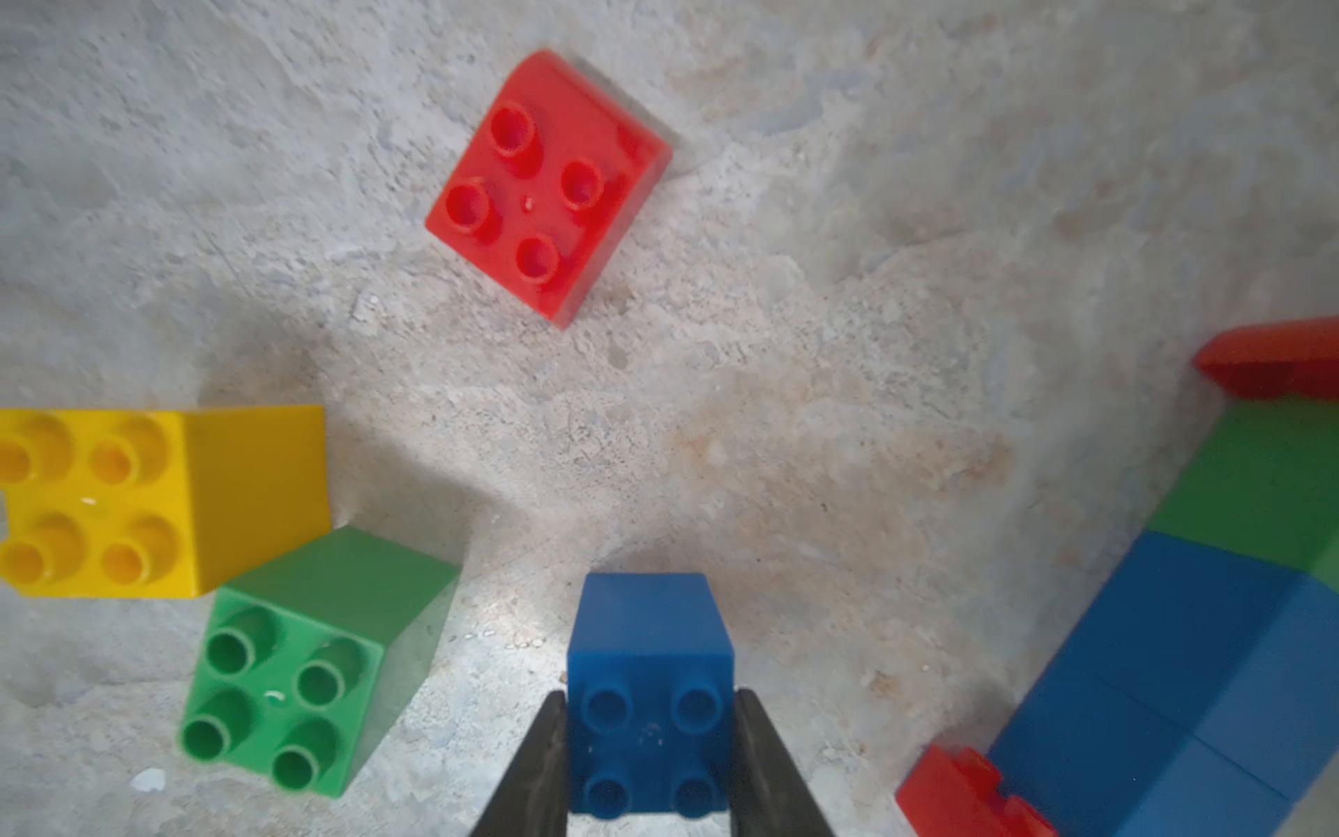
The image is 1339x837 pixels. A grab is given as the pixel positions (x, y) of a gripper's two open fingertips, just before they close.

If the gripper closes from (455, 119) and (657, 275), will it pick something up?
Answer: Yes

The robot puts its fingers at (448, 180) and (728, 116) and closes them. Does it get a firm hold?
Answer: No

